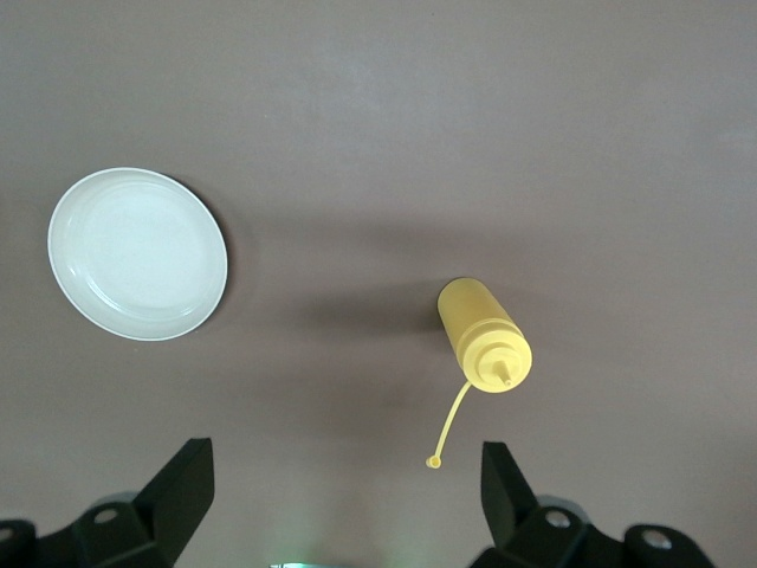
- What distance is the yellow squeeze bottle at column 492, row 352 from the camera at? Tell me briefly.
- Its depth is about 39.2 centimeters.
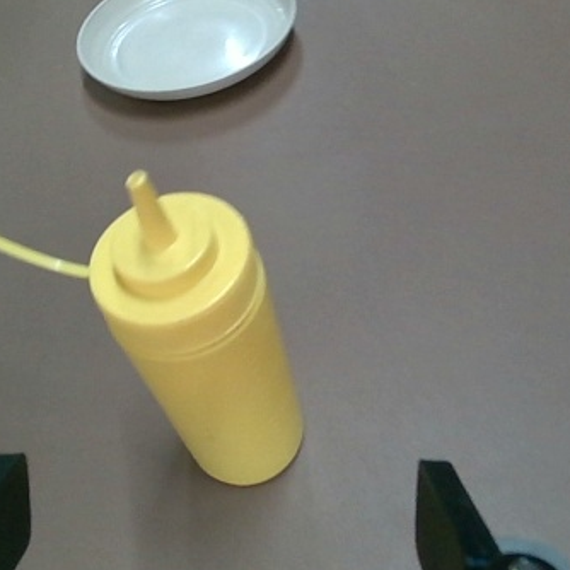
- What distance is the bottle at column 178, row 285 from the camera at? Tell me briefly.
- Its depth is about 22.5 centimeters.
